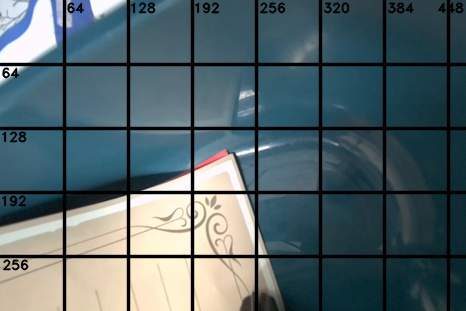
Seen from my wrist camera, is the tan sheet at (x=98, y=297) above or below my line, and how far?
Up: 0.5 inches

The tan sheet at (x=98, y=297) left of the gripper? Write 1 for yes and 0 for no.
1

